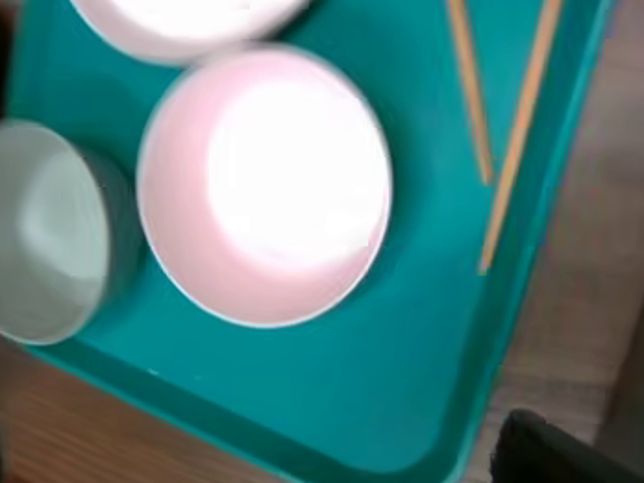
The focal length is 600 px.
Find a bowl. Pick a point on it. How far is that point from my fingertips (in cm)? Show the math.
Where the fingertips would meet: at (243, 442), depth ≈ 9.5 cm
Bowl: at (263, 180), depth ≈ 30.1 cm
Forward = object depth - fingertip depth = 30.1 - 9.5 = 20.6 cm
Right of the fingertips ≈ 1.0 cm
Down from the fingertips ≈ -5.5 cm
Straight-line distance = sqrt(forward^2 + right^2 + down^2) = sqrt(20.6^2 + 1.0^2 + (-5.5)^2) = 21.3 cm
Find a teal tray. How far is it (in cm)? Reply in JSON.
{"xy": [343, 398], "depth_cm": 29.9}
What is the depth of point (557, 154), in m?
0.24
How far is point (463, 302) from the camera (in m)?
0.27
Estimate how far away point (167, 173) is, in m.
0.29
